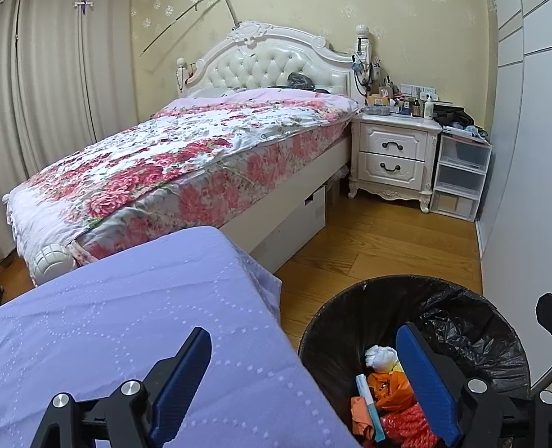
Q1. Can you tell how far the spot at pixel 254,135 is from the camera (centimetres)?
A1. approx. 91.9 centimetres

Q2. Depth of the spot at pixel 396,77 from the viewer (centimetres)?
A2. approx. 161.1 centimetres

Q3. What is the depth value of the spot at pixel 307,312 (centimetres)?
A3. approx. 100.9 centimetres

